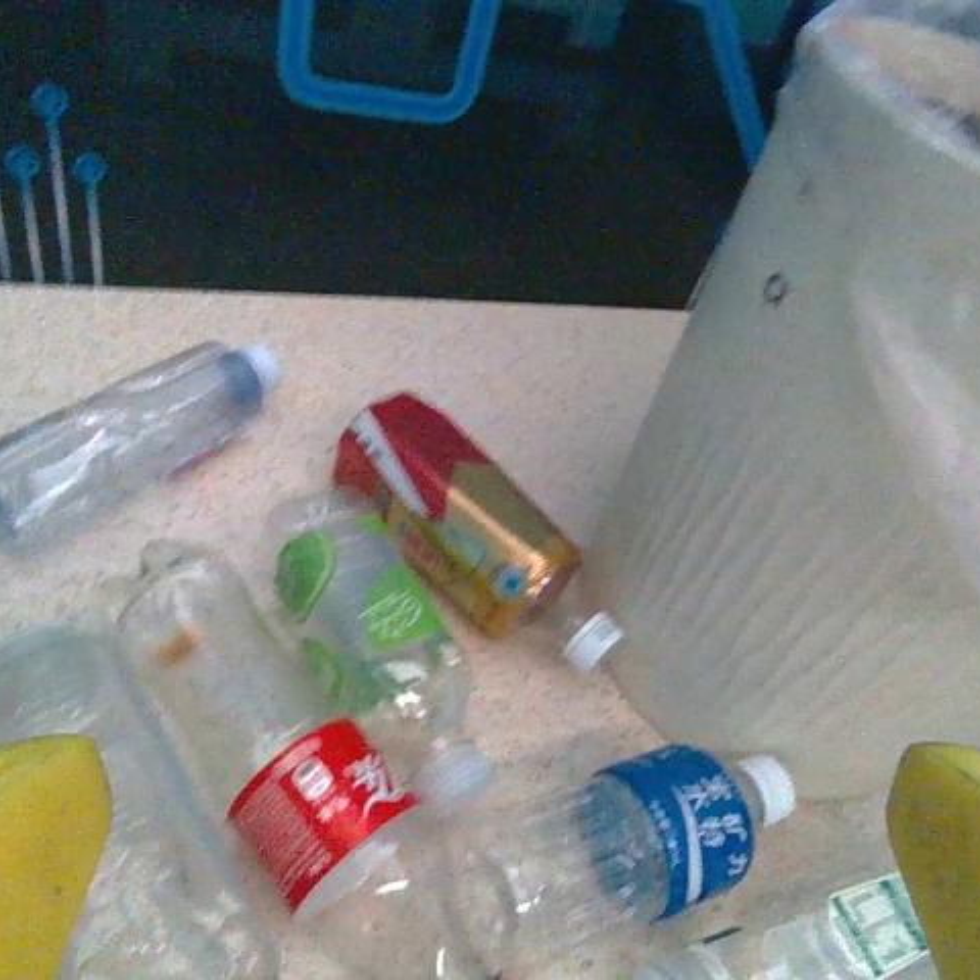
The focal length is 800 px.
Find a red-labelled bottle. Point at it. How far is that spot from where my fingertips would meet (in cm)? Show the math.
Where the fingertips would meet: at (496, 781), depth ~ 9.3 cm
Red-labelled bottle: at (313, 797), depth ~ 28.8 cm
Ahead = object depth - fingertip depth = 28.8 - 9.3 = 19.5 cm
Right of the fingertips ~ -6.4 cm
Down from the fingertips ~ 7.8 cm
Distance = sqrt(ahead**2 + right**2 + down**2) = sqrt(19.5**2 + (-6.4)**2 + 7.8**2) = 22.0 cm
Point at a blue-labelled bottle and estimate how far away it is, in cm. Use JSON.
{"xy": [670, 827], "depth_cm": 31.5}
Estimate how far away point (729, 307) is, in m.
0.32
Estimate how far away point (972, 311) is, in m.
0.23
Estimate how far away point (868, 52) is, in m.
0.34
